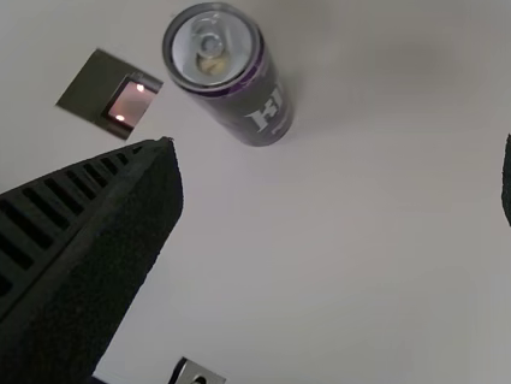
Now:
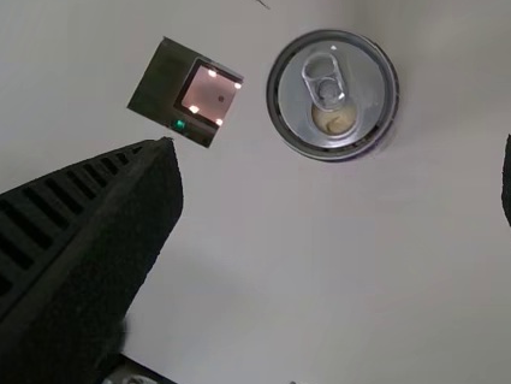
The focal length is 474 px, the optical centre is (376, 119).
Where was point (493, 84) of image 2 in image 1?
[372, 93]
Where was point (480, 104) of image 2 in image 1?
[361, 108]
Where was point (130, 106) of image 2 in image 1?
[59, 104]
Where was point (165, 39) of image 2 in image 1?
[97, 50]
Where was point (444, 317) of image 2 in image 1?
[327, 290]
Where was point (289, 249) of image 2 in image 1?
[191, 231]
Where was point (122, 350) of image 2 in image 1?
hidden
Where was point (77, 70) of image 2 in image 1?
[14, 75]
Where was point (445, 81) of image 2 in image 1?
[333, 90]
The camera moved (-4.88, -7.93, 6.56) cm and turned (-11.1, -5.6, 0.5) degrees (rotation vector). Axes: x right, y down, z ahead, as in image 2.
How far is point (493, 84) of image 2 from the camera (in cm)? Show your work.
In image 1: (372, 93)
Lens distortion: small
With the camera's turn undone = (372, 93) rotated by (11.1, 5.6, -0.5) degrees = (419, -2)
Disparity in y = -2 - 84 = -86 px
Pixels from centre = -2 - 119 = -121 px
Depth = (focal length · move down - pixels from centre · move ahead) / disparity = (474 · (-7.93) - (-121) · 6.56) / (-86) = (-3758.82 - (-793.76)) / (-86) = -2965.06 / (-86) = 34.5 cm
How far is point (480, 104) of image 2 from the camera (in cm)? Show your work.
In image 1: (361, 108)
Lens distortion: small
With the camera's turn undone = (361, 108) rotated by (11.1, 5.6, -0.5) degrees = (407, 14)
Disparity in y = 14 - 104 = -90 px
Pixels from centre = 14 - 119 = -105 px
Depth = (focal length · move down - pixels from centre · move ahead) / disparity = (474 · (-7.93) - (-105) · 6.56) / (-90) = (-3758.82 - (-688.8)) / (-90) = -3070.02 / (-90) = 34.1 cm
